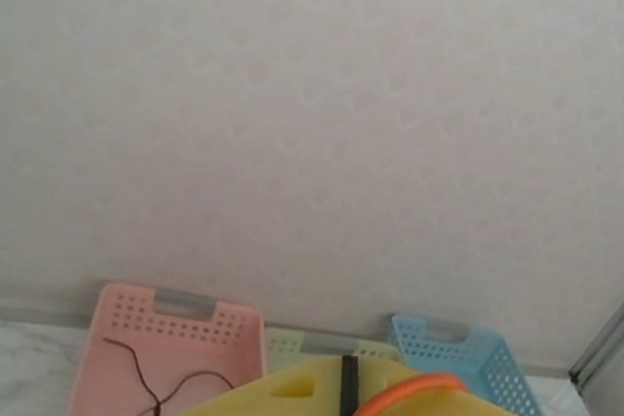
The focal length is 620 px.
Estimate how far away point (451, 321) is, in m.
1.01
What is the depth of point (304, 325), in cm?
94.9
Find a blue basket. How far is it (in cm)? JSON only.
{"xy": [476, 353], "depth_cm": 101.3}
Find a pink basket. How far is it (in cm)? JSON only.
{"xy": [177, 345], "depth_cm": 83.2}
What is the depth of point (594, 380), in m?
1.15
